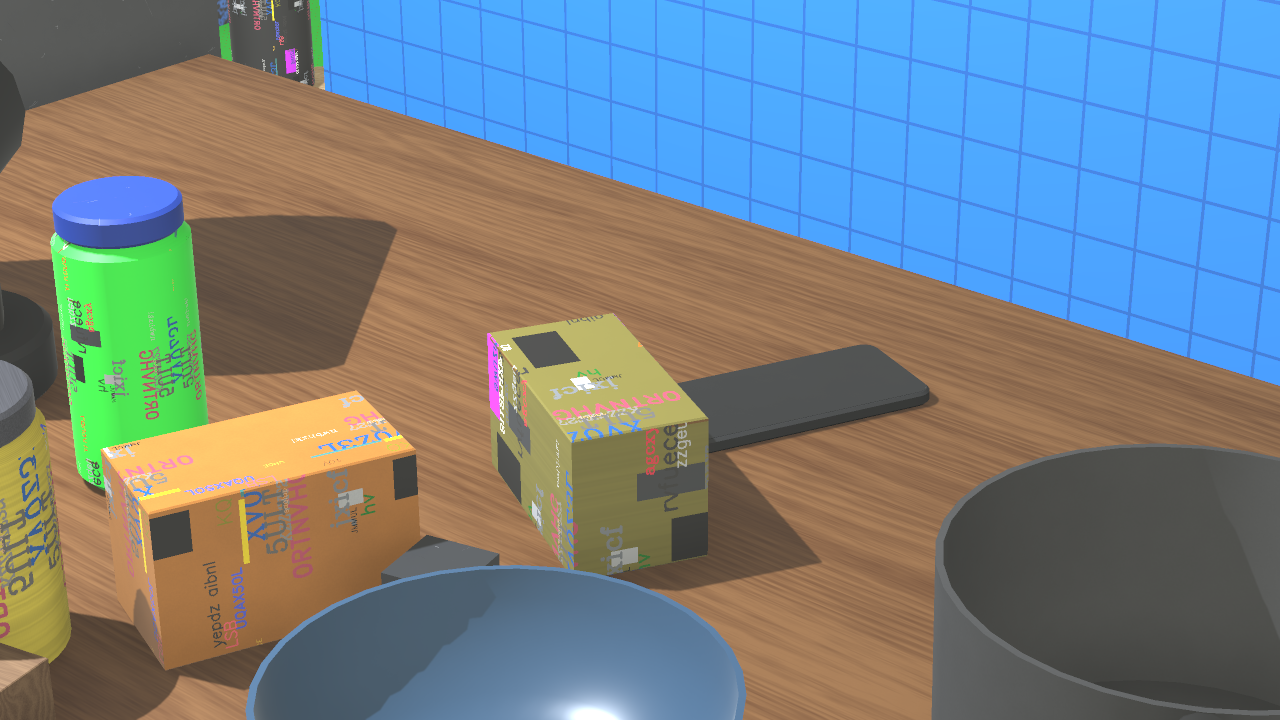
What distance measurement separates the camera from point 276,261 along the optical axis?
1.471 m

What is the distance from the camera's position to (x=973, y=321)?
4.547 feet

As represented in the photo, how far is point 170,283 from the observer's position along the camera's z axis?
116.1cm

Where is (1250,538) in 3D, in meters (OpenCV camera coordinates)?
(0.252, 0.074, 1.001)

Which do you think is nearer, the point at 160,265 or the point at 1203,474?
the point at 1203,474

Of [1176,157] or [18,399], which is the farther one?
[1176,157]

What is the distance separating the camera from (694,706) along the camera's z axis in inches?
38.38

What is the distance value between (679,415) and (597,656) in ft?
0.477

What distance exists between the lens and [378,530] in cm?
108.3

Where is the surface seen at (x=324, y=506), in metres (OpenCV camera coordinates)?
(-0.138, 0.064, 1.064)

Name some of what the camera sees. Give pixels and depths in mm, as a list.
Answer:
- jar (127, 314): 1155 mm
- box (599, 445): 1098 mm

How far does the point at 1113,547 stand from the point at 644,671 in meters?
0.203

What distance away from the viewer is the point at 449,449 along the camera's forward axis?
124.6 cm

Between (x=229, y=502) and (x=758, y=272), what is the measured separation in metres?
0.493

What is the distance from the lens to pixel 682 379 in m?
1.319

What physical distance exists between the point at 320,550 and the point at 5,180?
62.8cm

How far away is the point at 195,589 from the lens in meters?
1.049

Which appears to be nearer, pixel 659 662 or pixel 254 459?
pixel 659 662
